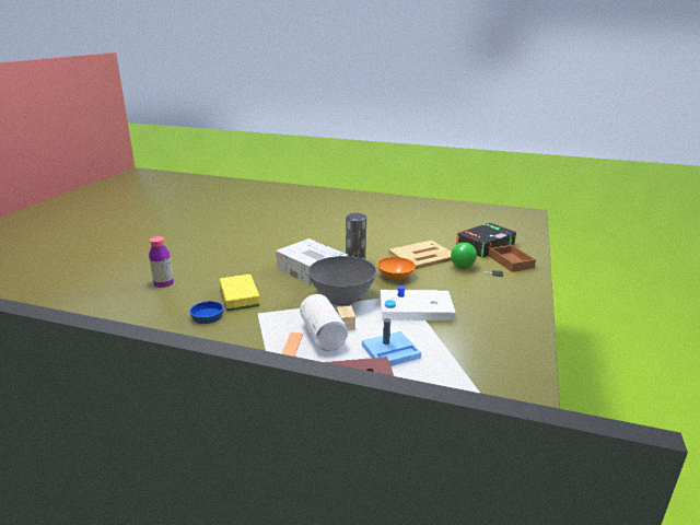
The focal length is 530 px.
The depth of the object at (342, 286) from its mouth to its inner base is 6.6cm.
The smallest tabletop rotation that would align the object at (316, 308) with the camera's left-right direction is 70°.
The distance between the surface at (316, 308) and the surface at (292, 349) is 9.2cm.
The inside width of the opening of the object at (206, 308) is 6.5cm.
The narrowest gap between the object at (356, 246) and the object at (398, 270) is 4.9cm.
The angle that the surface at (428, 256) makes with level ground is 3°.
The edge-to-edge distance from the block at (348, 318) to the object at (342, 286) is 3.0cm.
